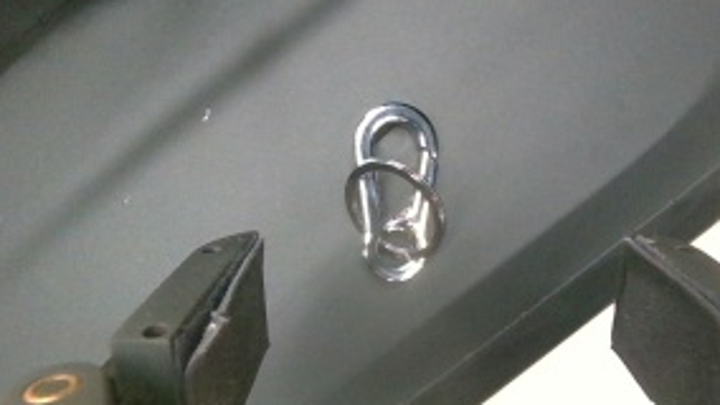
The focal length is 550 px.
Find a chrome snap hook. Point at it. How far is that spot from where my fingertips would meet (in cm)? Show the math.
Where the fingertips would meet: pixel (435, 269), depth ≈ 11.4 cm
Chrome snap hook: pixel (404, 234), depth ≈ 15.9 cm
Ahead = object depth - fingertip depth = 15.9 - 11.4 = 4.5 cm
Right of the fingertips ≈ -0.5 cm
Down from the fingertips ≈ -0.7 cm
Distance = √(ahead² + right² + down²) = √(4.5² + (-0.5)² + (-0.7)²) = 4.6 cm
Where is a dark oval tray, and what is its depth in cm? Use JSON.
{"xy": [627, 64], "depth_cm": 16.0}
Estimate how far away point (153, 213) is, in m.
0.16
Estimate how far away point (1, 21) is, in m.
0.15
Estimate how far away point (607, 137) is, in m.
0.16
